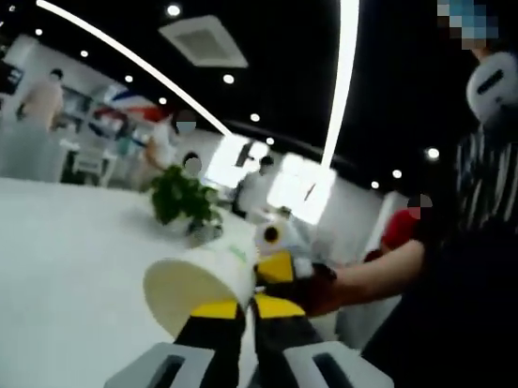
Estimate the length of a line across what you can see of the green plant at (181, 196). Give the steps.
Physical span ≈ 28.5 cm
Edge pixels: (152, 203), (214, 190)
Span in the image = √((214 − 152)² + (203 − 190)²) = 63 px
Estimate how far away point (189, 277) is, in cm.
9.9
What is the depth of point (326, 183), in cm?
512.4
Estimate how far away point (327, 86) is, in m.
2.399
